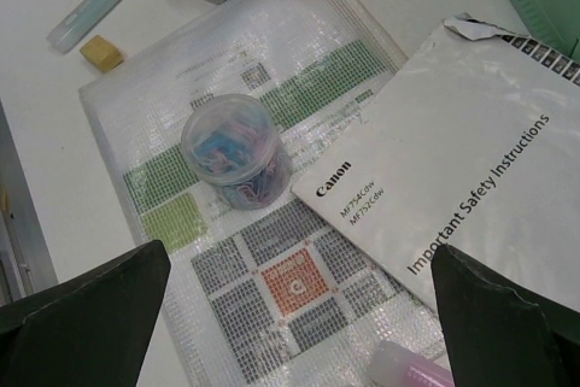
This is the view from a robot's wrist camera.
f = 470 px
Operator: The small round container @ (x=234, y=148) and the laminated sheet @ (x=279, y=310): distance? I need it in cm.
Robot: about 10.5 centimetres
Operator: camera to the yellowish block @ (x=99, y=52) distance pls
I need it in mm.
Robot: about 399 millimetres
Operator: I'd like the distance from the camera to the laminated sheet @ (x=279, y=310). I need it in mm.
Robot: about 295 millimetres
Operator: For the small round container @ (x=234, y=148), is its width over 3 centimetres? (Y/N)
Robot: Y
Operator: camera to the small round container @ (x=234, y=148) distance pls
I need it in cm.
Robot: about 29.5 centimetres
